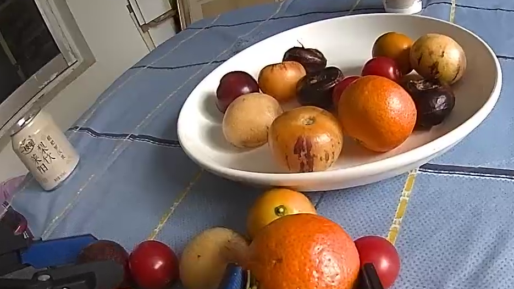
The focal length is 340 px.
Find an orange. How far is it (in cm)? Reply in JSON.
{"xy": [301, 257], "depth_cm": 11.0}
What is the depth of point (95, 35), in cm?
115.2
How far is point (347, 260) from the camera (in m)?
0.115
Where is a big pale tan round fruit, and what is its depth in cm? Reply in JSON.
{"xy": [304, 135], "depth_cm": 18.5}
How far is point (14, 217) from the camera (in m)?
0.310
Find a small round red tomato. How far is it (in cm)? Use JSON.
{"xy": [375, 249], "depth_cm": 14.7}
